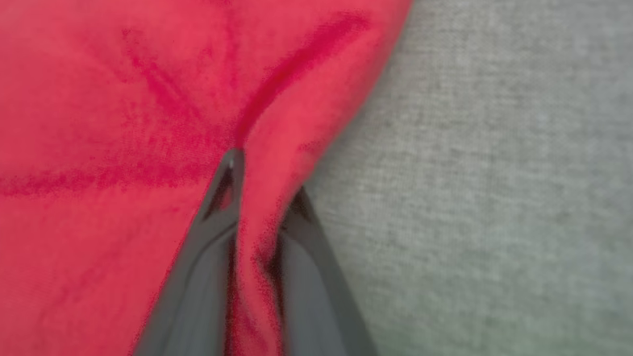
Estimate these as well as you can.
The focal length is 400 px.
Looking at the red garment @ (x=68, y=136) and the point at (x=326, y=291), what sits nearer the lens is the point at (x=326, y=291).
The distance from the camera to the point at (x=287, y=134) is 8 centimeters.
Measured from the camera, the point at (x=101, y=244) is 9 centimeters away.
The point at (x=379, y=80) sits 10 centimeters from the camera.
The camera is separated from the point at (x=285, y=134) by 8 centimeters.
